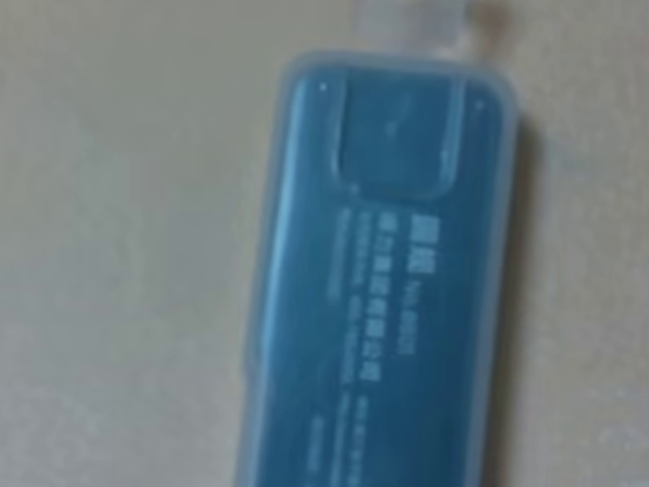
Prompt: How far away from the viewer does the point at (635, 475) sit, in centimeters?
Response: 16 cm

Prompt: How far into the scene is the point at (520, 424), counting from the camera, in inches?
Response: 6 in

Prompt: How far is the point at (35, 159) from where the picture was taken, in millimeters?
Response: 168 mm

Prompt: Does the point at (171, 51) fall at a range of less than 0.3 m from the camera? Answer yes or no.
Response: yes

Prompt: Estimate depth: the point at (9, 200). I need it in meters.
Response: 0.17 m

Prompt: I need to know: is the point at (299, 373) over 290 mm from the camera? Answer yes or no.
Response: no

